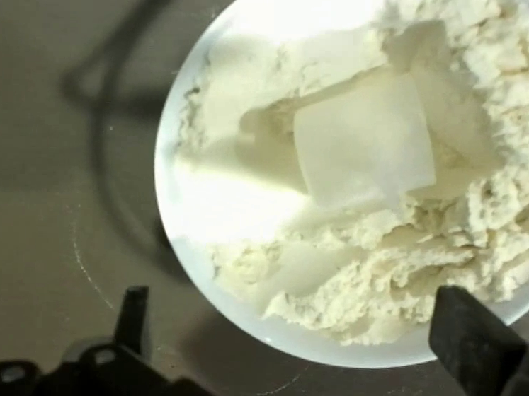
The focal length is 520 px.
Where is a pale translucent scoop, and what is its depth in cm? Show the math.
Pixel: (362, 138)
Opposite edges: (345, 92), (384, 203)
Size in pixels = √((384 - 345)² + (203 - 92)²) = 118 px
True size ≈ 4.7 cm
Depth = focal length · true size / size in pixels = 520 · 4.7 / 118 = 20.7 cm
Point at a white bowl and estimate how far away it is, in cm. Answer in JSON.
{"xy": [271, 27], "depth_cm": 19.2}
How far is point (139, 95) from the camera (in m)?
0.282
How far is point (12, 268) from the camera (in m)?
0.344
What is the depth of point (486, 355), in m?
0.130
